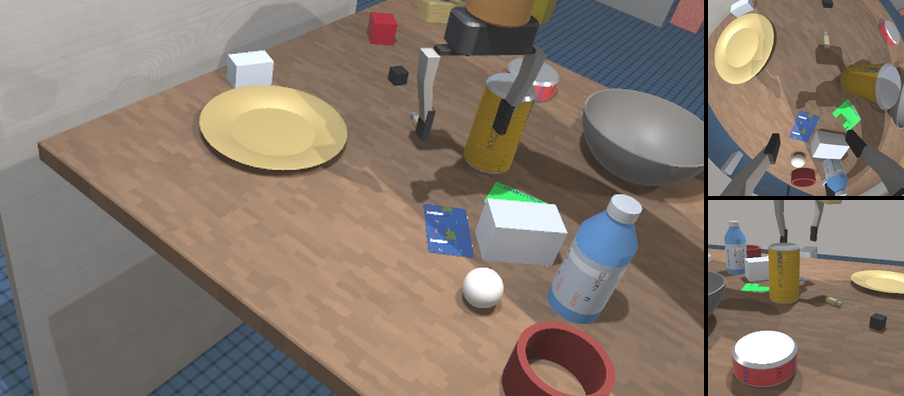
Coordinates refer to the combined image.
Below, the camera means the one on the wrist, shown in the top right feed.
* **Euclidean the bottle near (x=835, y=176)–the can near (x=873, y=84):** 0.23 meters
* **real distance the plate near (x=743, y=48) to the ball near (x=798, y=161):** 0.33 meters
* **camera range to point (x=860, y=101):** 0.22 meters
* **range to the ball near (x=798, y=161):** 0.22 meters
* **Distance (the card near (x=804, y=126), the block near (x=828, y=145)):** 0.08 meters
